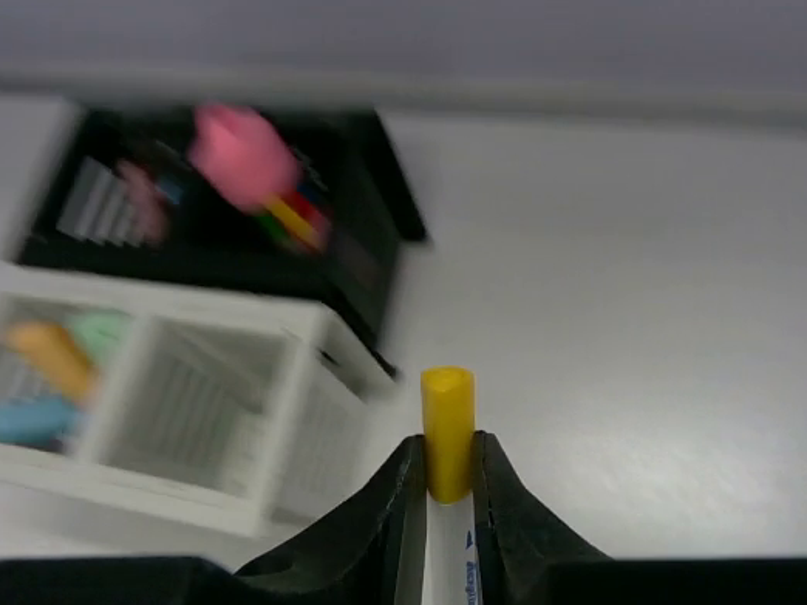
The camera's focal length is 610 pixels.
The depth of the yellow cap seen at <447, 387> is 13.1 cm.
The estimated width of the yellow cap seen at <447, 387> is 1.0 cm.
The overall length of the yellow cap seen at <447, 387> works out to 3.1 cm.
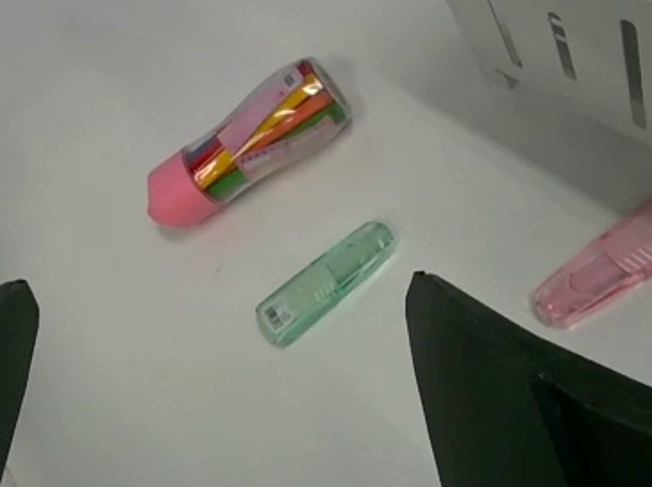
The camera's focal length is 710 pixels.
The depth of the mint green marker is 36.9 cm.
The estimated width of the mint green marker is 2.5 cm.
The overall length of the mint green marker works out to 8.7 cm.
